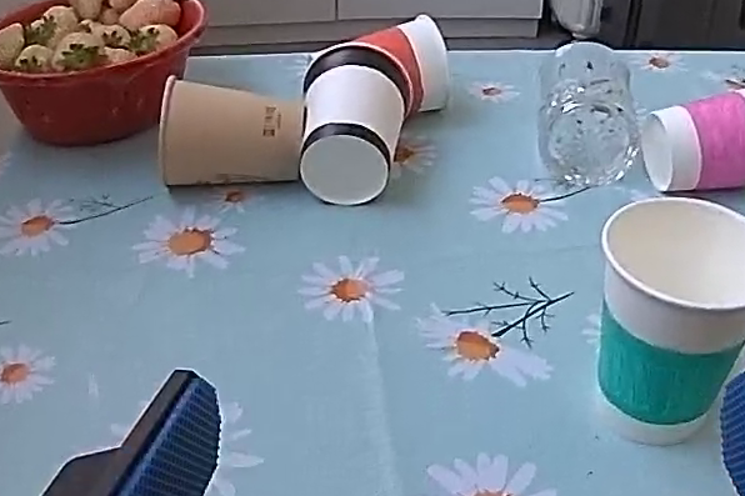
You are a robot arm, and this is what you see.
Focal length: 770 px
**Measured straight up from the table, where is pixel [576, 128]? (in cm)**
4.1 centimetres

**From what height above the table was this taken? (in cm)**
26.3 centimetres

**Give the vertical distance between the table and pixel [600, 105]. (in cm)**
5.6 centimetres

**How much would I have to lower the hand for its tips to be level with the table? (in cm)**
16.6 centimetres

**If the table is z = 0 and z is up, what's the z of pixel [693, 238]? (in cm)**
7.8 centimetres

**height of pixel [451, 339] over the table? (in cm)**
0.0 centimetres

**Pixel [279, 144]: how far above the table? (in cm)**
3.7 centimetres

